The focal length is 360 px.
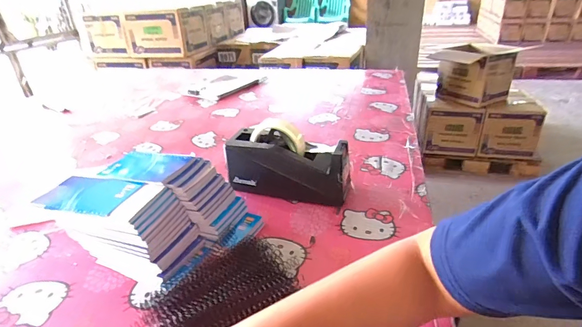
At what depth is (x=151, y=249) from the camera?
1.418 ft

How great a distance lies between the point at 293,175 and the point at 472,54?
6.010ft

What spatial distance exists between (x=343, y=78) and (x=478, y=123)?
120.2cm

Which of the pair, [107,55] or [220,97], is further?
[107,55]

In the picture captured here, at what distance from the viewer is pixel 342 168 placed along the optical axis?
0.56 metres

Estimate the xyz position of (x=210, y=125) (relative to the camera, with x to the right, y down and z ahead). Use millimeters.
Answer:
(-201, -95, 896)

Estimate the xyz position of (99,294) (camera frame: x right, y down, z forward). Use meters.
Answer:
(-0.234, 0.161, 0.437)

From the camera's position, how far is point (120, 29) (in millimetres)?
2304

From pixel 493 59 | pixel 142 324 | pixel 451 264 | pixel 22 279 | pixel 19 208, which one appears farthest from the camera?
pixel 493 59

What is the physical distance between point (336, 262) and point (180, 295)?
197mm

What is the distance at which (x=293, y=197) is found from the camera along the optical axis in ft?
1.94

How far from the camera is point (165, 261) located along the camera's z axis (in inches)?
17.41

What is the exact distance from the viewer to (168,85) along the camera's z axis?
48.49 inches

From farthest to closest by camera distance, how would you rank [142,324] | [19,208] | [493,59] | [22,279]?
[493,59] → [19,208] → [22,279] → [142,324]

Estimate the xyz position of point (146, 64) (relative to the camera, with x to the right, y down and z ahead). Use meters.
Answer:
(-0.969, -0.664, 2.394)

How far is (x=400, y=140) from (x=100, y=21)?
2309mm

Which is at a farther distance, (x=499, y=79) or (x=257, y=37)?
(x=257, y=37)

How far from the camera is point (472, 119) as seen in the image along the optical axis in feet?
6.80

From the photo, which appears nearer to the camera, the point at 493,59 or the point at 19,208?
the point at 19,208

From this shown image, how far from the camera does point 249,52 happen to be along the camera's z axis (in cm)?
255.9

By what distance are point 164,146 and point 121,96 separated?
52.2 cm

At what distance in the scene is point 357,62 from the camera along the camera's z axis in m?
2.00

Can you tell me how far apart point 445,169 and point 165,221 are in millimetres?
2033
